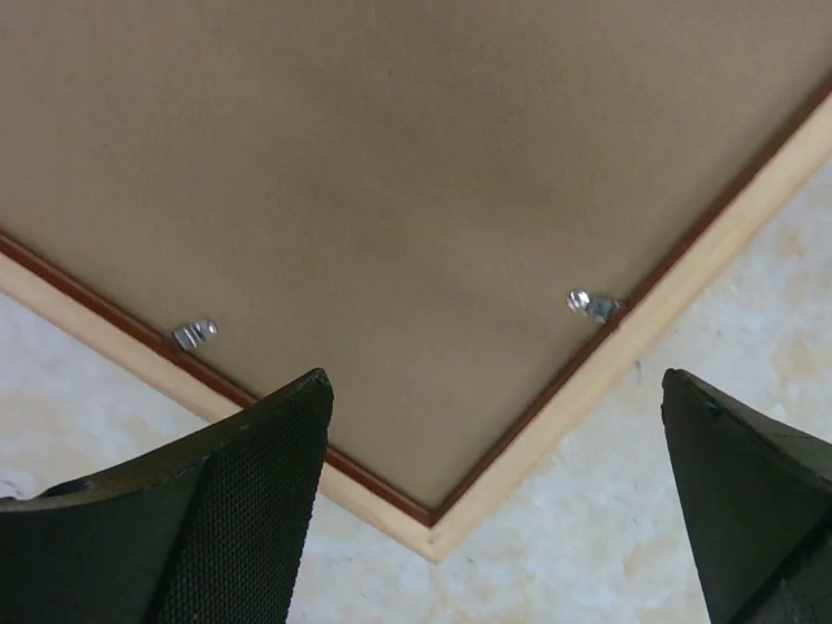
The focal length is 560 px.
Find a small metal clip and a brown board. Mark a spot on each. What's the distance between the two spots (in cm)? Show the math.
Small metal clip: at (593, 306), depth ≈ 20.8 cm
Brown board: at (345, 176), depth ≈ 19.4 cm
Gap in the image plane ≈ 9.9 cm
Depth gap = 20.8 - 19.4 = 1.4 cm
Distance = √(gap in the image plane² + depth gap²) = √(9.9² + 1.4²) = 10.0 cm
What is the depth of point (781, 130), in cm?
18.2
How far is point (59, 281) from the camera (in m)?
0.21
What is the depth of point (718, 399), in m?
0.12
